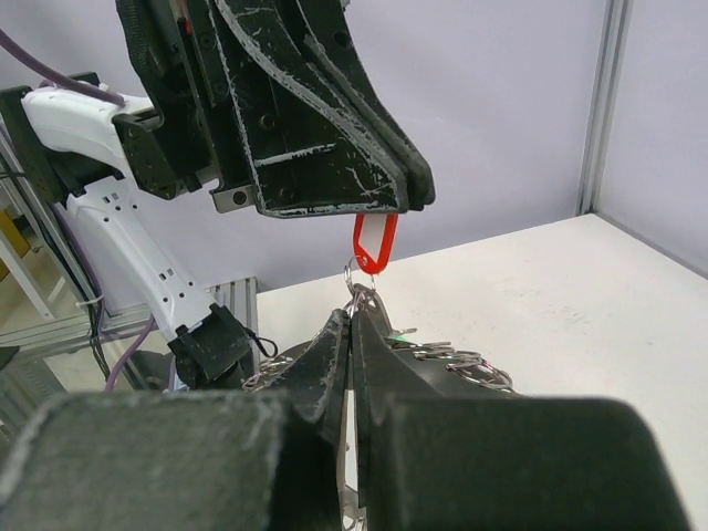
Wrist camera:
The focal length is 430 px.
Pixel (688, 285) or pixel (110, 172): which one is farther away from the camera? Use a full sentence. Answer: As for pixel (688, 285) and pixel (110, 172), the farther away is pixel (688, 285).
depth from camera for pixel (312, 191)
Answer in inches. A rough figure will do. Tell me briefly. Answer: Pixel (312, 191) has a depth from the camera of 7 inches.
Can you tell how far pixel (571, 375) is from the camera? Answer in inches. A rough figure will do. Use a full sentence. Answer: The distance between the camera and pixel (571, 375) comes out to 22 inches.
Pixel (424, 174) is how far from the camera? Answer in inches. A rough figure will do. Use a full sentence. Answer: As far as I can tell, pixel (424, 174) is 5 inches from the camera.
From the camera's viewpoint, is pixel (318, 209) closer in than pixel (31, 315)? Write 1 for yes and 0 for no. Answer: 1
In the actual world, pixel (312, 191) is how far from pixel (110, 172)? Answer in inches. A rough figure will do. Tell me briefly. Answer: Between pixel (312, 191) and pixel (110, 172), the distance is 16 inches.
